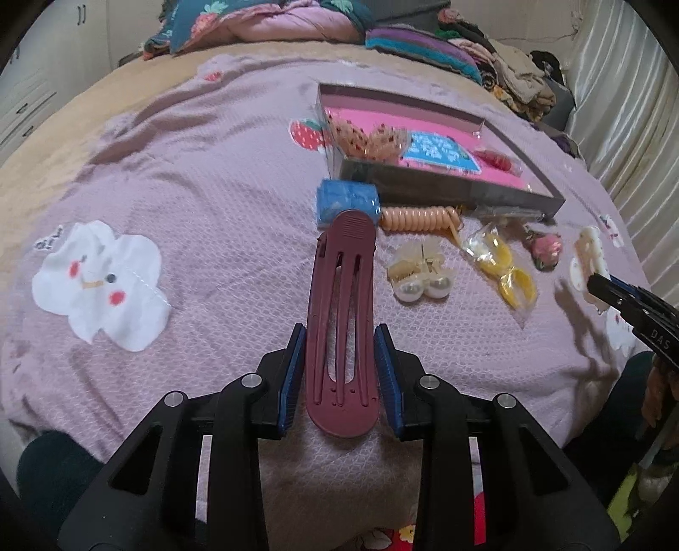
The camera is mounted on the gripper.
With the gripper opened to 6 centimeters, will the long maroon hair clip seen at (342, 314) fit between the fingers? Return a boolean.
True
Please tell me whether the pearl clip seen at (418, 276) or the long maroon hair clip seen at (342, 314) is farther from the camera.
The pearl clip
